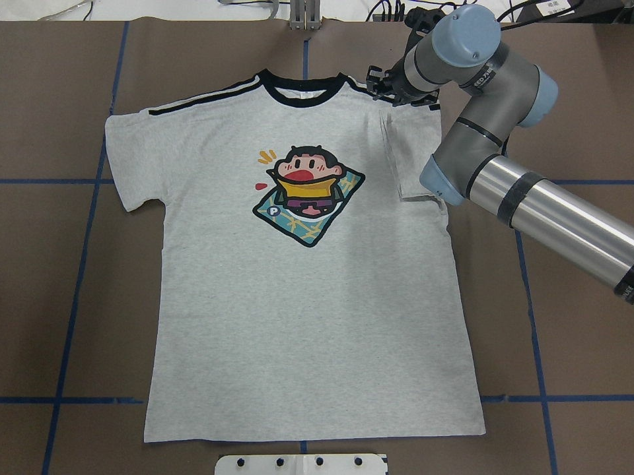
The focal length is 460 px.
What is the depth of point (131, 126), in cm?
93.1
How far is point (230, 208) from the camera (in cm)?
87.1
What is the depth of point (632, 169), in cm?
91.3
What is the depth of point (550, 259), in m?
0.850
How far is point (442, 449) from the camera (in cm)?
73.3
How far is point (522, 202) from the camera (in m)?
0.590
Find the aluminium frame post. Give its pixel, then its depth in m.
(304, 14), 0.991 m
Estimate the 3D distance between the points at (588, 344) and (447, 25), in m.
0.581
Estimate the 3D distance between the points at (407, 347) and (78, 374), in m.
0.551
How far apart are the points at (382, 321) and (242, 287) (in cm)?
25.4
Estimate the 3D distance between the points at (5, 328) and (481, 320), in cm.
82.0
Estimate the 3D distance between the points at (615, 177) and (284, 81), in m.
0.694
